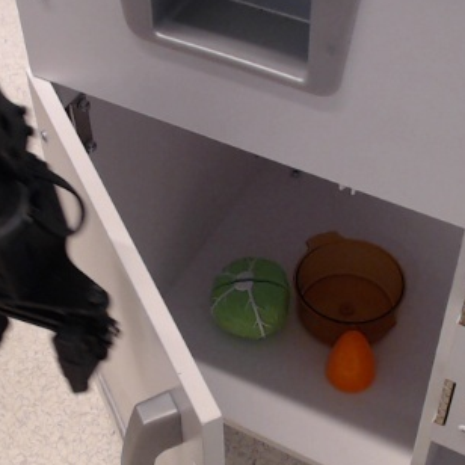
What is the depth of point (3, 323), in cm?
48.2
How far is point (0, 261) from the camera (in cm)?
39.4
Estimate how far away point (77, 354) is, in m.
0.42
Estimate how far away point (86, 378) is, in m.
0.44
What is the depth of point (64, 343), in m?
0.42
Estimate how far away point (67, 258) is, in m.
0.42
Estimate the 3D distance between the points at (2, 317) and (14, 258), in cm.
9.1
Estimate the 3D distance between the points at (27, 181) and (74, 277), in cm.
4.9
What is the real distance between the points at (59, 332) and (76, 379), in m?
0.04
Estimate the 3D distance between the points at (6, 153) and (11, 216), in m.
0.04
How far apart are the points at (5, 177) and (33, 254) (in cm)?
4.7
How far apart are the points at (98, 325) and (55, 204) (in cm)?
5.9
